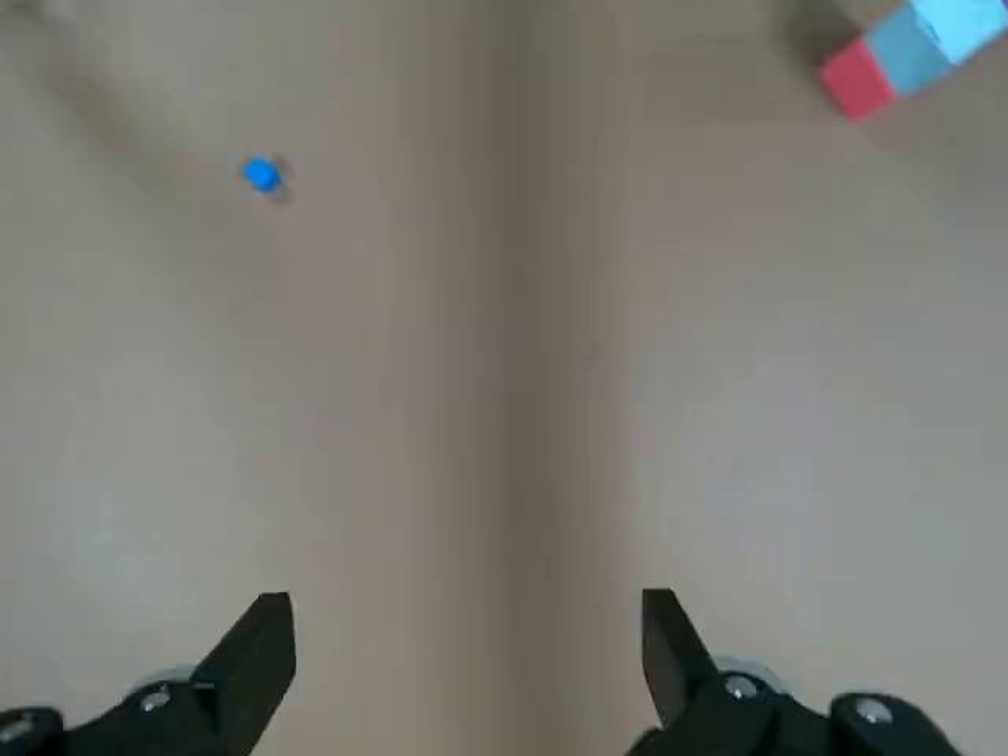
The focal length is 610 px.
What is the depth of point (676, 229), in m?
0.575
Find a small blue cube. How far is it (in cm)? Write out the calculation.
Location: (260, 172)
Edge pixels: (248, 161), (276, 188)
Size in pixels = sqrt((276 - 248)**2 + (188 - 161)**2) = 39 px
True size ~ 3.3 cm
Distance from the camera = focal length * true size / size in pixels = 610 * 3.3 / 39 = 51.6 cm
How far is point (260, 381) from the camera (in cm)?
59.0
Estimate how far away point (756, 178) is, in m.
0.570
